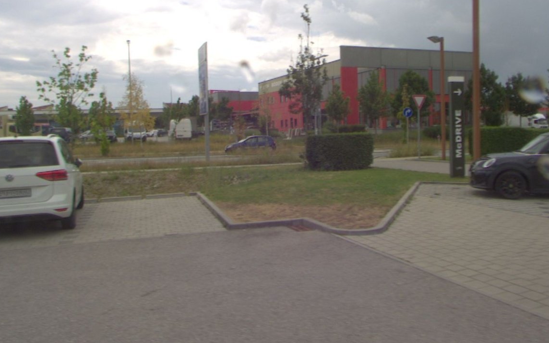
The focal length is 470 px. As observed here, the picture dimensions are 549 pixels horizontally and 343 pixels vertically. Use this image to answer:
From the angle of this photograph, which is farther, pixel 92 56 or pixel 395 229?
pixel 92 56

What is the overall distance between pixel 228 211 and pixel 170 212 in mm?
1370

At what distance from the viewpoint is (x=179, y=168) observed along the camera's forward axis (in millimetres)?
23648

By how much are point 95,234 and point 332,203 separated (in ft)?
15.0

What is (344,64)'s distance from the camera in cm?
6093

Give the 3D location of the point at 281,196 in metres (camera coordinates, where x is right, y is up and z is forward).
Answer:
(0.18, -0.57, 11.20)

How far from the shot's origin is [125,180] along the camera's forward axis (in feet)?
64.1

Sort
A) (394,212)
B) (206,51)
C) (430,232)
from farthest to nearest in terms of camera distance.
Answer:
(206,51)
(394,212)
(430,232)

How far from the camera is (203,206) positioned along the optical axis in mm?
10503

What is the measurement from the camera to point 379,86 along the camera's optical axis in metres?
52.5

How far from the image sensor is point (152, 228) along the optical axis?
8.19 m

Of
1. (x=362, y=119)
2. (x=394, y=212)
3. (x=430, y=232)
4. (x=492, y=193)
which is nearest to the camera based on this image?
(x=430, y=232)

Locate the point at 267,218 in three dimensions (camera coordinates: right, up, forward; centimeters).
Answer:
(-13, -81, 847)

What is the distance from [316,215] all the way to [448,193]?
4556 millimetres

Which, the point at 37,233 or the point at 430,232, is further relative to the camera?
the point at 37,233

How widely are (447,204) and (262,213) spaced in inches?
153

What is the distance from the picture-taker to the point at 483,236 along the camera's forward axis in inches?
272

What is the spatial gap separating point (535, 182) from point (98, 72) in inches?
507

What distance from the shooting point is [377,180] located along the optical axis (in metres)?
14.1

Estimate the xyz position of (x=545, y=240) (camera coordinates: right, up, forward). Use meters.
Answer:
(3.80, -0.92, 6.64)

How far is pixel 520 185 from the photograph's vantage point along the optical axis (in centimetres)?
1045

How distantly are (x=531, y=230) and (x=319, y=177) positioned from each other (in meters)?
8.83

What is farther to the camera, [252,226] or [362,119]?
[362,119]
